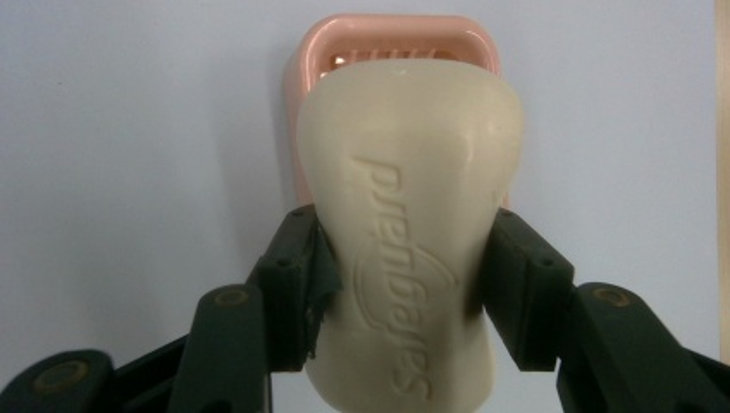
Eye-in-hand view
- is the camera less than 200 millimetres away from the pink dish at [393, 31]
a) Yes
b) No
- a
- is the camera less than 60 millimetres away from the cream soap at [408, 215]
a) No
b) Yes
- a
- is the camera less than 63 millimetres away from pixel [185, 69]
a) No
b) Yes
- a
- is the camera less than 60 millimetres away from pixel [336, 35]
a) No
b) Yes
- a
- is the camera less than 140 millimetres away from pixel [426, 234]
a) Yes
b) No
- a
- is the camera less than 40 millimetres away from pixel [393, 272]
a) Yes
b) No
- b
